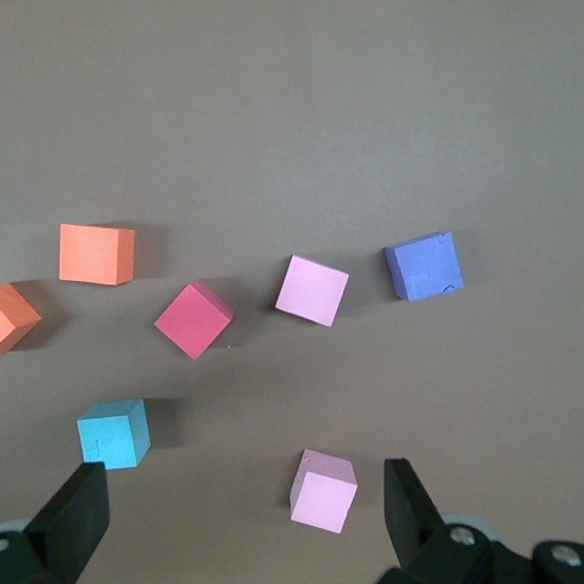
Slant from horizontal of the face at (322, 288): 1°
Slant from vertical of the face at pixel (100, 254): 89°
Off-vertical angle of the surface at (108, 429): 88°
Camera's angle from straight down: 7°
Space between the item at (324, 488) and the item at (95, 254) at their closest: 28.3 cm
